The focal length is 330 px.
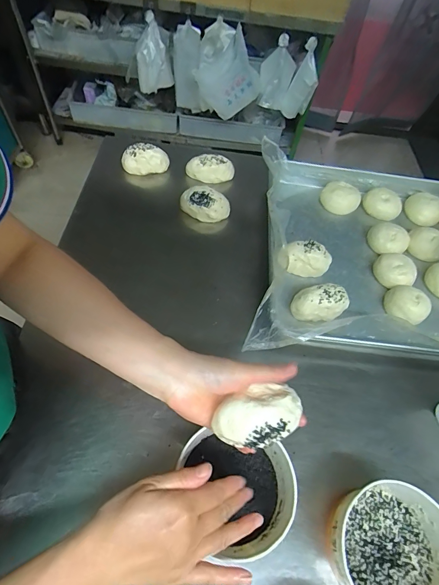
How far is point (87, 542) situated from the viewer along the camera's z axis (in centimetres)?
25.9

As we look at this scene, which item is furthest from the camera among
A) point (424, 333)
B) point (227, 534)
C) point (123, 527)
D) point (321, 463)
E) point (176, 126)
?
point (176, 126)

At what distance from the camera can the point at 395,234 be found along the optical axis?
604 mm

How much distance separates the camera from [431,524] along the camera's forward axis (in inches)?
14.79

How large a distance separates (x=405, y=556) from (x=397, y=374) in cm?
24.5

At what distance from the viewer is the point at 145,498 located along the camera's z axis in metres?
0.280

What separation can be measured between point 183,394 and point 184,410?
1.8 cm

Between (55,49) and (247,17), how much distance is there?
938mm

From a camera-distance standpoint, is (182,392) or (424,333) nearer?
(182,392)

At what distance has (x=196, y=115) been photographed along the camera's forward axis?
1.845 metres

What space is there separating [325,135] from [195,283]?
2.208m

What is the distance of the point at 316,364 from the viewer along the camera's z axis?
0.547 metres

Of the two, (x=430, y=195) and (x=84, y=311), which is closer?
(x=84, y=311)

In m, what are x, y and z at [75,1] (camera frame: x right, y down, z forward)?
(-0.662, -1.344, 1.517)

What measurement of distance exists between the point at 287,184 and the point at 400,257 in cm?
27.1

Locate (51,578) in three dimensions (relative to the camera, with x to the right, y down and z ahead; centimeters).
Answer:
(-12.5, 21.3, 24.5)

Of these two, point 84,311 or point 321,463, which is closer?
point 84,311

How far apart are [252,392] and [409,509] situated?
260mm

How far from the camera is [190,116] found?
1.862 m

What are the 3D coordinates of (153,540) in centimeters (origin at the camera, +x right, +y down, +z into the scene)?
(-5.3, 20.0, 26.5)

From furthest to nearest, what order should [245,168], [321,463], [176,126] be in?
[176,126], [245,168], [321,463]

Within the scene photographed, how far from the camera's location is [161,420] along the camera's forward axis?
1.441 feet

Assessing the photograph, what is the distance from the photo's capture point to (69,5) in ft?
4.987
